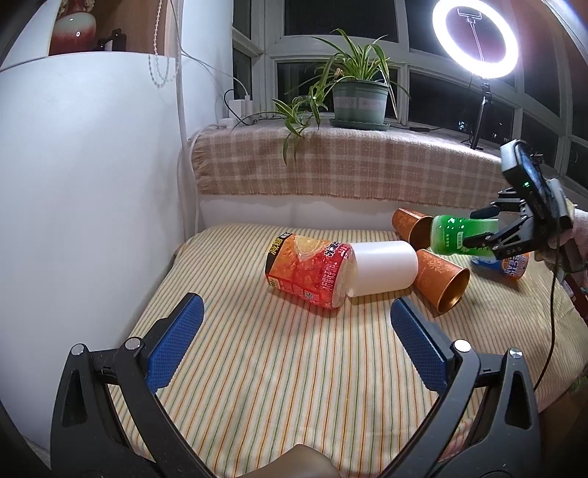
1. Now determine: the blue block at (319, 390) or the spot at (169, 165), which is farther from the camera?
No blue block in view
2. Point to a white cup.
(382, 268)
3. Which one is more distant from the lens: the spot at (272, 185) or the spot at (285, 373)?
The spot at (272, 185)
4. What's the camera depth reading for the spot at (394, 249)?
~0.280 m
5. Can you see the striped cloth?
Yes
